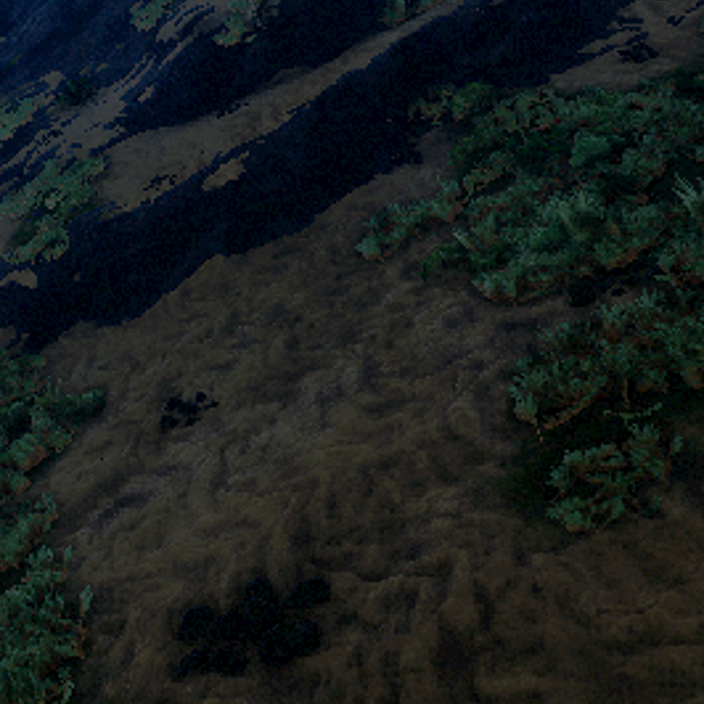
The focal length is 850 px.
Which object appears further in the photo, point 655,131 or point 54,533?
point 655,131

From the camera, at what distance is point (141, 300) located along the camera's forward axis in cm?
1044

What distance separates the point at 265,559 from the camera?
5.04 meters

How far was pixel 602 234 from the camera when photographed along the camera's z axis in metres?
6.72

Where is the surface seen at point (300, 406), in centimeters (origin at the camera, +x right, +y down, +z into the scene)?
(-43, 38, 667)

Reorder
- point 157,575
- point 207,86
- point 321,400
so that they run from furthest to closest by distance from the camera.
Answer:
point 207,86, point 321,400, point 157,575

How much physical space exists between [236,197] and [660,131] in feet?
16.7

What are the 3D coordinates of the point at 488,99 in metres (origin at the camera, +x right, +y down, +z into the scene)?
(1.70, -3.24, 10.83)

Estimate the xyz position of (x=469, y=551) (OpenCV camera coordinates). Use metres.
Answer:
(0.50, 0.88, 4.37)

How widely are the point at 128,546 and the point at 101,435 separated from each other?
7.54 feet

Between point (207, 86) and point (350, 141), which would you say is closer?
point (350, 141)

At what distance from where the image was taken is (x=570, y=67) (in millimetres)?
10891

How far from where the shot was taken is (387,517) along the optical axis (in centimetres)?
490

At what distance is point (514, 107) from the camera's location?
1046 centimetres

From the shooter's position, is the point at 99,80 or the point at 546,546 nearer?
the point at 546,546

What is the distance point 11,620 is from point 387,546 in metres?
2.65

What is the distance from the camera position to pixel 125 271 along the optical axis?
1076 centimetres

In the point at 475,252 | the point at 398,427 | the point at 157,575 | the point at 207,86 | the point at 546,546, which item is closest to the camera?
the point at 546,546

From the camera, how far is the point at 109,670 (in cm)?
472

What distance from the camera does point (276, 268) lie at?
983 cm

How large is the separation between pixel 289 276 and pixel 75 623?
194 inches

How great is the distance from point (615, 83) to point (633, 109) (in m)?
0.99

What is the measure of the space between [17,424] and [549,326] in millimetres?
5932
